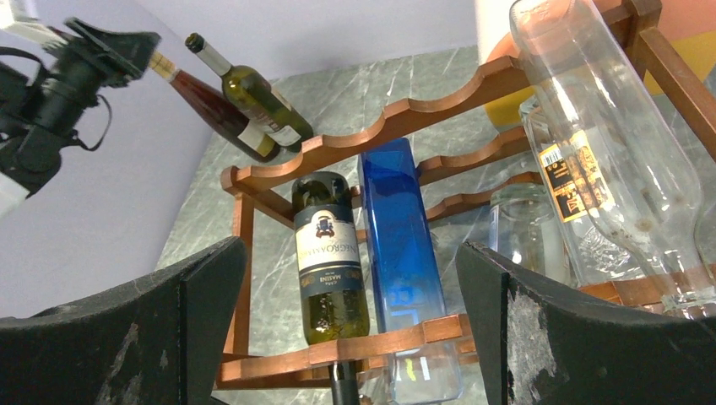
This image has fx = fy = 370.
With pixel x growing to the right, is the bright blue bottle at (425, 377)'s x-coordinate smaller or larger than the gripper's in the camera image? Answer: Larger
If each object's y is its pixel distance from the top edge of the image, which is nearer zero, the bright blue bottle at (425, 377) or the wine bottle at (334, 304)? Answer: The wine bottle
